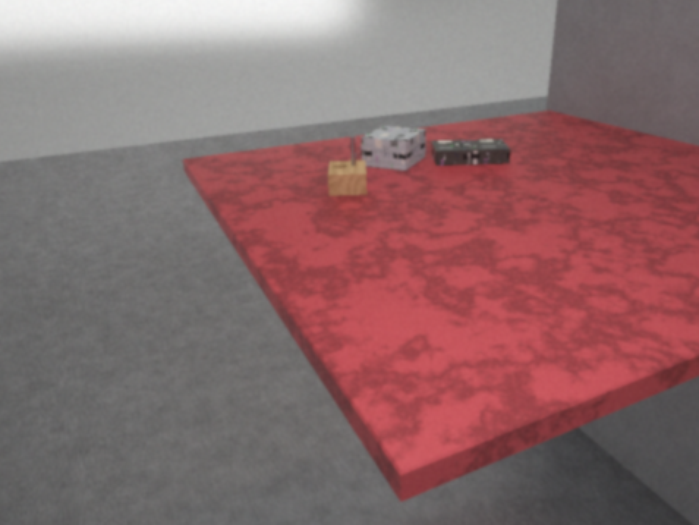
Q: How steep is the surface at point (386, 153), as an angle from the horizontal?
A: ~90 deg.
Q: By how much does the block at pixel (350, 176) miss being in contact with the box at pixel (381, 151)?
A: ~3.1 in.
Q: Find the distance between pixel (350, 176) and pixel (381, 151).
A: ~6.3 in.
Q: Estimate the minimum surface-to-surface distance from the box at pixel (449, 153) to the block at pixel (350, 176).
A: ~6.0 in.
